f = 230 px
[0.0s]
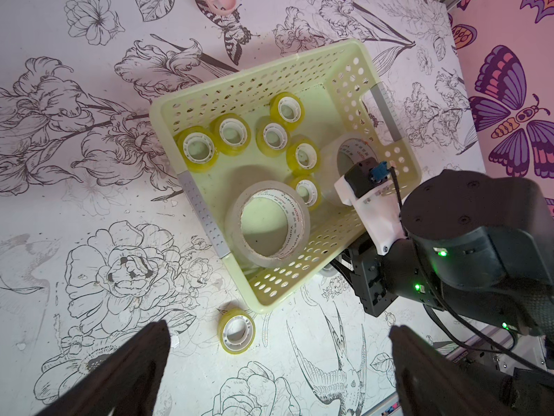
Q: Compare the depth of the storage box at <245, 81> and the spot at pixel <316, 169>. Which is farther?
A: The spot at pixel <316, 169>.
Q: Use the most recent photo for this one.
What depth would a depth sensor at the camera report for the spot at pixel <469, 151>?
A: 53.2 cm.
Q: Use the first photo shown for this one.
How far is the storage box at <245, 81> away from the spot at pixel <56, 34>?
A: 20.9 cm.
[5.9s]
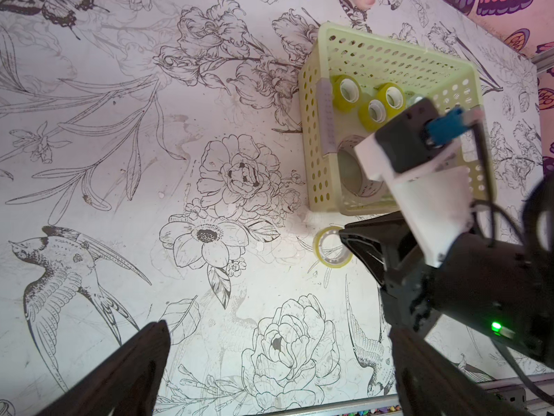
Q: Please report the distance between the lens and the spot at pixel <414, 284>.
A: 15.3 cm.
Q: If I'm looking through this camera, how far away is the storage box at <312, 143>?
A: 29.8 cm.
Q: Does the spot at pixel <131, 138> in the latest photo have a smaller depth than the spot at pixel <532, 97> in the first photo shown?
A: Yes.
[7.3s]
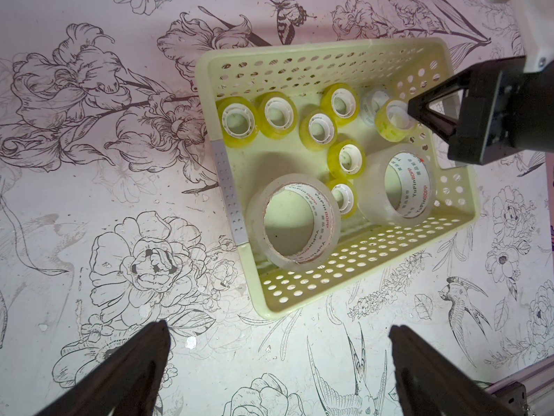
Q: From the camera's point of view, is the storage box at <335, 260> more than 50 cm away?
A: No.
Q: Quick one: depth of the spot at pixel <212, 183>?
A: 25.9 cm.
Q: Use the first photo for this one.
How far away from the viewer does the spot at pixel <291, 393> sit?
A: 30.3 cm.
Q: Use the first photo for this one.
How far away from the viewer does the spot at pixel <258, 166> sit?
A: 32.1 cm.
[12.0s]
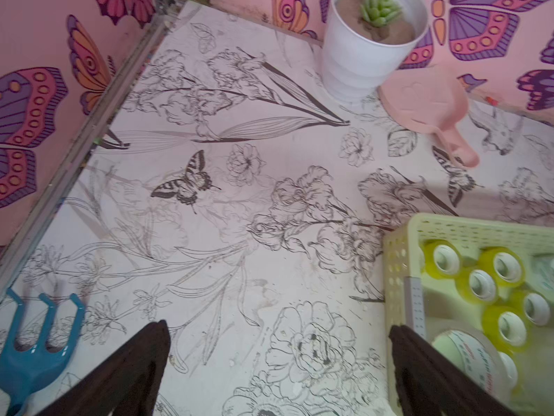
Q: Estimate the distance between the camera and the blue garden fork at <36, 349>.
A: 25.6 cm.
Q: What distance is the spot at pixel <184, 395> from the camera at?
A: 25.8 cm.
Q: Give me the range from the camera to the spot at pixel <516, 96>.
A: 40.3 cm.
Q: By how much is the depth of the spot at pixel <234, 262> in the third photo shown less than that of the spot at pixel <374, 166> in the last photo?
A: 9.2 cm.
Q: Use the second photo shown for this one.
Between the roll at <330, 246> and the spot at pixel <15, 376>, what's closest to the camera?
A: The spot at pixel <15, 376>.
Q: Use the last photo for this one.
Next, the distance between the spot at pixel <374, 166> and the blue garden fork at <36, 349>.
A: 46.6 cm.
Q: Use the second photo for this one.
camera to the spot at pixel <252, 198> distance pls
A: 29.6 cm.
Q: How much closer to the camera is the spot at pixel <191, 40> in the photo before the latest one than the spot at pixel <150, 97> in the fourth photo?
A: 10.4 cm.
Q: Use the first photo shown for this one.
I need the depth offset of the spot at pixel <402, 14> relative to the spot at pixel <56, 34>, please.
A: 24.9 cm.
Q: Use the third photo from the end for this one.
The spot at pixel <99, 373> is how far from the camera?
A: 6.9 cm.
